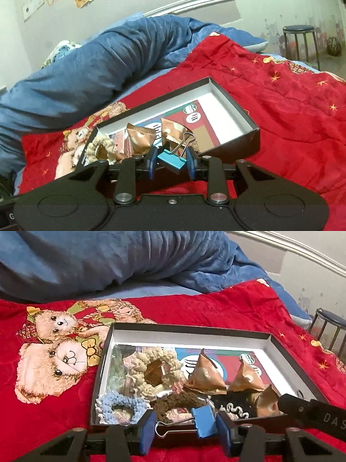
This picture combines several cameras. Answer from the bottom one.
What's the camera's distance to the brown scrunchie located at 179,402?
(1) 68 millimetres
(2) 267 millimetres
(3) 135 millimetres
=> (2) 267 millimetres
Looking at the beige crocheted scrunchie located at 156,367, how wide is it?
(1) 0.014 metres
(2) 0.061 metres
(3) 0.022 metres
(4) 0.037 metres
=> (2) 0.061 metres
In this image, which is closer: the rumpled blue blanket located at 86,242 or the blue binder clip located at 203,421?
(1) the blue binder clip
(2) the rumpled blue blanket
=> (1) the blue binder clip
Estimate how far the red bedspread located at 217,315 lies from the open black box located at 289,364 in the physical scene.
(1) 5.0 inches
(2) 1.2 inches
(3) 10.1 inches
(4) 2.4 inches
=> (3) 10.1 inches
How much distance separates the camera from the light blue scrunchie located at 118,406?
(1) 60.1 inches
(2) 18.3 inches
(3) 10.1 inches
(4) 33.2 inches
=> (3) 10.1 inches
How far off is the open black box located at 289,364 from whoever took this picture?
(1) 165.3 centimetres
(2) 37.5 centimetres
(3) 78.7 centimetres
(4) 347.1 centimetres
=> (2) 37.5 centimetres
